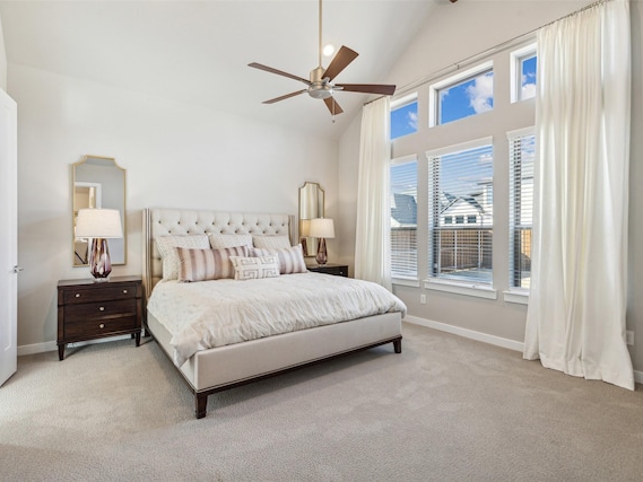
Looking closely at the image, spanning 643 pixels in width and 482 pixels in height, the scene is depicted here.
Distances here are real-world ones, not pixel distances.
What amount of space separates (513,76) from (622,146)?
4.56 ft

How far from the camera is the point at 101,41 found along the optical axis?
3.52 m

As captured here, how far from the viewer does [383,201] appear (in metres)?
4.84

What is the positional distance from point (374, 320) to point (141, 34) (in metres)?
3.67

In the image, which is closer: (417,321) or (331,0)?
(331,0)

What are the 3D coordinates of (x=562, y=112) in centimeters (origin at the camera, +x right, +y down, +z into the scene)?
(216, -115, 303)

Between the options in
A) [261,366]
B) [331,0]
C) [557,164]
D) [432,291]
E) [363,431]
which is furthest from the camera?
[432,291]

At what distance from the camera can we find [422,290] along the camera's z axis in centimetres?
454

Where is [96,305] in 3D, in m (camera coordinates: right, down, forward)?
(-2.22, 0.64, 3.48)

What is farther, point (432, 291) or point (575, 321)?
point (432, 291)

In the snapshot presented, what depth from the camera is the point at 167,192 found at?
433 centimetres

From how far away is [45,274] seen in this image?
12.0 feet

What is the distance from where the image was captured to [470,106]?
13.3ft

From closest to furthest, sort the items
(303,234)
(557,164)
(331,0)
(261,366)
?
(261,366)
(557,164)
(331,0)
(303,234)

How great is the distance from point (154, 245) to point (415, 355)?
318 cm

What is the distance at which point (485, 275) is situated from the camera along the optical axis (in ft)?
12.8

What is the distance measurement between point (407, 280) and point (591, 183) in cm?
241

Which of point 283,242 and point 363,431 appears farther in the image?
point 283,242

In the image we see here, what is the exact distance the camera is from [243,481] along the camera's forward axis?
168cm

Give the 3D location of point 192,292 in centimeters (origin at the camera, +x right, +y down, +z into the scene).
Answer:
(-109, 44, 297)

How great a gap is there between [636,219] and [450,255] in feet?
6.07

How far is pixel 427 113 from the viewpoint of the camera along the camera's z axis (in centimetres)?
443

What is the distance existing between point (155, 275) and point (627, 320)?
4.71 meters
